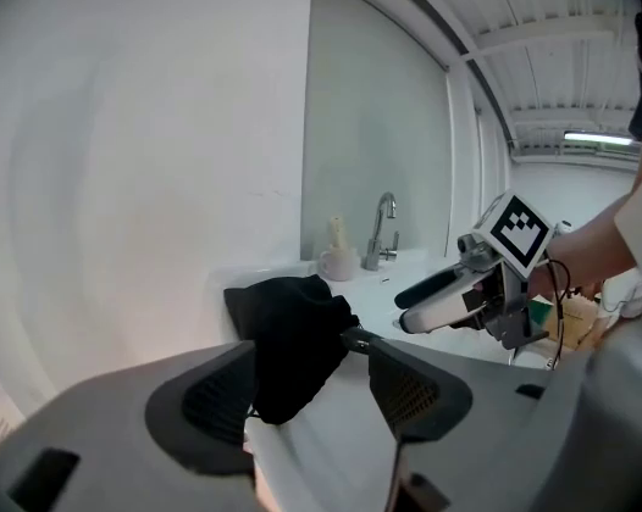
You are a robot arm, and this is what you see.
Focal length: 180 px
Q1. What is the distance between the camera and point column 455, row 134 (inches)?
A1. Along the camera's viewing axis, point column 455, row 134 is 52.4 in out.

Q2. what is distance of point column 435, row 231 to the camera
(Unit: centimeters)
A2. The estimated depth of point column 435, row 231 from the camera is 134.2 cm.

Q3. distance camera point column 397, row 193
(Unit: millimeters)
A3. From the lens, point column 397, row 193 is about 964 mm away.

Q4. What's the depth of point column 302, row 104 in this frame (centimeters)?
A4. Seen from the camera, point column 302, row 104 lies at a depth of 44.1 cm.

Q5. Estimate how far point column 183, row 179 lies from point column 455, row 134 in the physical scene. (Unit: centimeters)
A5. The direct distance between point column 455, row 134 and point column 183, row 179 works out to 210.3 cm.

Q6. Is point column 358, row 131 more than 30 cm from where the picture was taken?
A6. yes

